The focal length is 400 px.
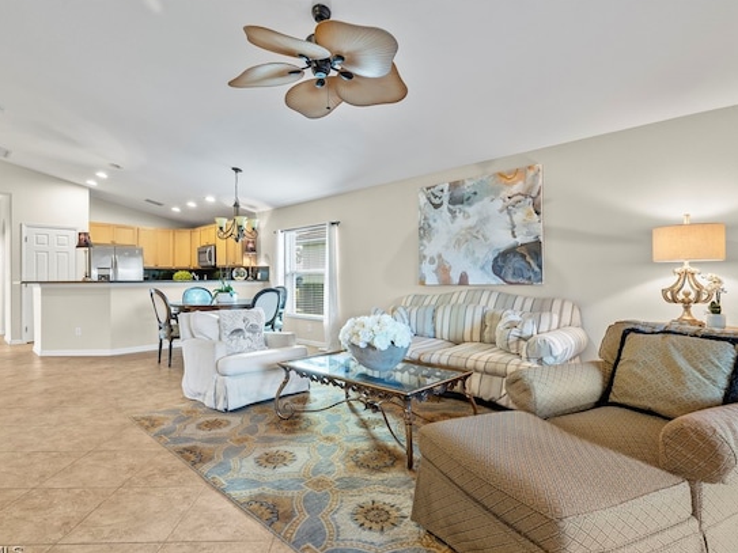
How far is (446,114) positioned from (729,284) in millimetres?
2462

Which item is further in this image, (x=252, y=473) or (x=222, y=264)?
(x=222, y=264)

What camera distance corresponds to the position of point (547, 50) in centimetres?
259

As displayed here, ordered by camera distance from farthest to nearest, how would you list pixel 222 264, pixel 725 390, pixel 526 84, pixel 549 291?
1. pixel 222 264
2. pixel 549 291
3. pixel 526 84
4. pixel 725 390

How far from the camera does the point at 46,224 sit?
7.00 m

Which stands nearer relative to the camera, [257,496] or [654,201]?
[257,496]

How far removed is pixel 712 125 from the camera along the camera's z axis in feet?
9.70

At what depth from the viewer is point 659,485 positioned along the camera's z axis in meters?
1.24

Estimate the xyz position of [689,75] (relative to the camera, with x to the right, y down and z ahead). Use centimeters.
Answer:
(207, -130, 264)

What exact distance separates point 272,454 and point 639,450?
1.89 m

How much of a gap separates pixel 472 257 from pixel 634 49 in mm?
2220

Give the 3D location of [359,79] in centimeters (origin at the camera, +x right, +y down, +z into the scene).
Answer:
(-5, -105, 215)

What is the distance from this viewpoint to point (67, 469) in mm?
2247

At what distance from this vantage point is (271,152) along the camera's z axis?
4.73 metres

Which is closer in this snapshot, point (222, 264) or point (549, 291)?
point (549, 291)

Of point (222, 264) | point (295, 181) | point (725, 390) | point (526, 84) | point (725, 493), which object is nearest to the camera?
point (725, 493)

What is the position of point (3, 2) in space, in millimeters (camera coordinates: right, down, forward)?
(-2596, -1949, 2847)

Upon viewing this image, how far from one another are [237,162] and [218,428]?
3.47m

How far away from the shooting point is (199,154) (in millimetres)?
5046

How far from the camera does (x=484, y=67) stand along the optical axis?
9.26 ft

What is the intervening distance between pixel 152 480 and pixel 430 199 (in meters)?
3.72

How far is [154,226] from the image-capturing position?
9.01 metres

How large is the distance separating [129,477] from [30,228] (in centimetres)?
676
